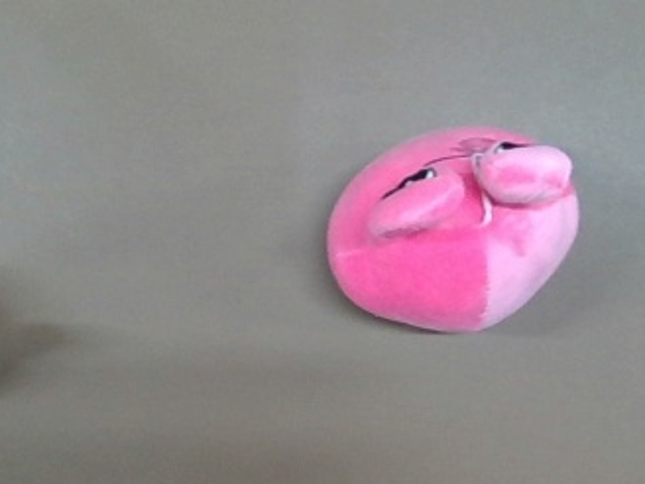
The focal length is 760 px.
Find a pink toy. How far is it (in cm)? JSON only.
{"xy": [453, 229], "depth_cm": 50.9}
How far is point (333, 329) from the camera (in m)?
0.67
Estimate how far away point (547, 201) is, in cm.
51.9
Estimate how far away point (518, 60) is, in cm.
62.8
